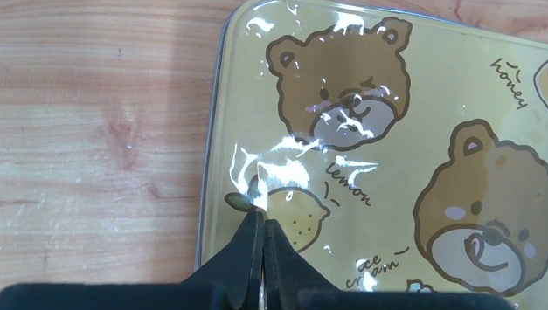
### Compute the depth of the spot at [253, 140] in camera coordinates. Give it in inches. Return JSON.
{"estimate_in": 5.9}

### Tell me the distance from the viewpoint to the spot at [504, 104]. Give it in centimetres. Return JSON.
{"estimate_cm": 16.8}

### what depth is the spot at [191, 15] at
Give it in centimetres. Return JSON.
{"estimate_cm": 19.7}

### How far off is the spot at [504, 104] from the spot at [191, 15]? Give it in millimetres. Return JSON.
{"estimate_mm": 155}

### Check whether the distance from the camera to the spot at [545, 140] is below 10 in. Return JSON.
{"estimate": true}

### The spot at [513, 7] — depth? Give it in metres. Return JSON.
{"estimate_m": 0.237}

